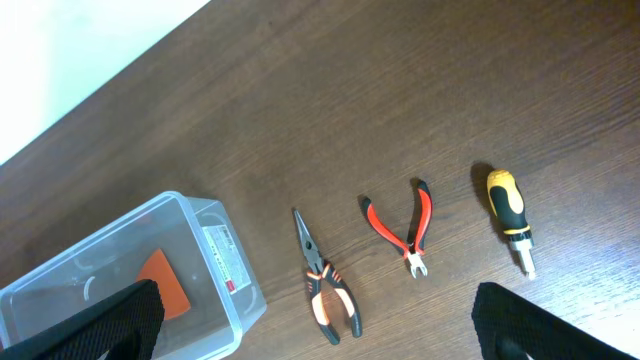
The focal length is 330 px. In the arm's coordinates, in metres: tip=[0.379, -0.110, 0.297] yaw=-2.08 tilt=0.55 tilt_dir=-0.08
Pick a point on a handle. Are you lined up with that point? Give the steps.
Handle: pixel (376, 224)
Spot straight below the gripper: (380, 225)
Error right in the picture: about -0.005 m
Error up in the picture: about 0.001 m
Picture right, in the arm's axes = (cos(yaw), sin(yaw)) = (cos(-2.08), sin(-2.08)) = (-0.487, -0.873)
Picture up, in the arm's axes = (-sin(yaw), cos(yaw)) = (0.873, -0.487)
Move = error right * picture right + error up * picture up = -0.005 * (-0.487, -0.873) + 0.001 * (0.873, -0.487) = (0.003, 0.004) m
Target = tip + move = (0.379, -0.110) + (0.003, 0.004) = (0.382, -0.106) m
Length of the move = sqrt(0.003^2 + 0.004^2) = 0.005 m
Lined up (within 0.02 m)? 0.005 < 0.02, so yes
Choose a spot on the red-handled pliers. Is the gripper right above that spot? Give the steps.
Red-handled pliers: pixel (412, 249)
Spot straight below the gripper: (380, 225)
Error right in the picture: about 0.035 m
Error up in the picture: about -0.028 m
Picture right, in the arm's axes = (cos(yaw), sin(yaw)) = (cos(-2.08), sin(-2.08)) = (-0.487, -0.873)
Picture up, in the arm's axes = (-sin(yaw), cos(yaw)) = (0.873, -0.487)
Move = error right * picture right + error up * picture up = 0.035 * (-0.487, -0.873) + (-0.028) * (0.873, -0.487) = (-0.041, -0.017) m
Target = tip + move = (0.379, -0.110) + (-0.041, -0.017) = (0.338, -0.127) m
Length of the move = sqrt((-0.041)^2 + (-0.017)^2) = 0.044 m
Lined up (within 0.02 m)? 0.044 >= 0.02, so no
